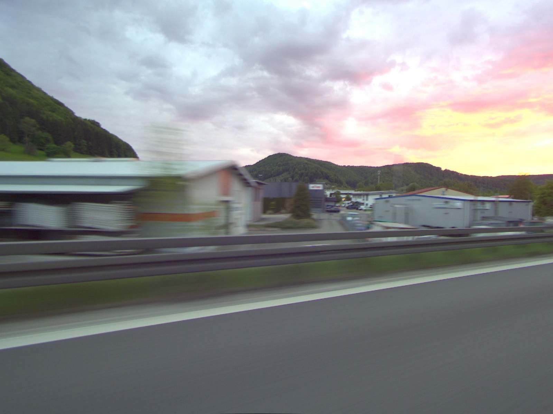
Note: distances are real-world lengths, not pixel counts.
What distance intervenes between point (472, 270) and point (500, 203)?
50624 mm

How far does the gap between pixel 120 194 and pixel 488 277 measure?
20.1 m

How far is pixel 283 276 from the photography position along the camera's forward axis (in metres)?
6.68

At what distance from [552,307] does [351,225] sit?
45.6m

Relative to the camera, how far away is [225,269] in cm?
565

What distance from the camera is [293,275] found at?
6786 mm

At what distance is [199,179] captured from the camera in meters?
27.5

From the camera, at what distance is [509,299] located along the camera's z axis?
19.7 feet

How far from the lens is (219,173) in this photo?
108 ft

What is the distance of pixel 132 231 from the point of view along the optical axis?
71.1 ft

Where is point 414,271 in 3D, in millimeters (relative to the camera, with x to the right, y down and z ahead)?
(3341, 1501, 8386)

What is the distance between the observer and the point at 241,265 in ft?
19.0

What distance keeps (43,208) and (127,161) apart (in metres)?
15.8

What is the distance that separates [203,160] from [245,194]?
998cm

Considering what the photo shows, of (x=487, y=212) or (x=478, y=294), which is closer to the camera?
(x=478, y=294)

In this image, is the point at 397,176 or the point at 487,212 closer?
the point at 397,176

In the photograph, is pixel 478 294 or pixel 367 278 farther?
pixel 367 278

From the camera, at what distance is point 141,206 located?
26373 mm

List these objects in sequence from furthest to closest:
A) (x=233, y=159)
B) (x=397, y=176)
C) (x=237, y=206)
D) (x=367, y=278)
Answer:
(x=237, y=206) > (x=233, y=159) > (x=397, y=176) > (x=367, y=278)

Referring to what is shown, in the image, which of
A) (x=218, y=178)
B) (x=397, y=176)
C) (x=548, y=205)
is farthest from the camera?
(x=548, y=205)

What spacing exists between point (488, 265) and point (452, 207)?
42.1 meters

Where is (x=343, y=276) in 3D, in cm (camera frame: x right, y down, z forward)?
(140, 141, 721)

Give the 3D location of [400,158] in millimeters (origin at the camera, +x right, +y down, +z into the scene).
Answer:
(9150, -3480, 25666)
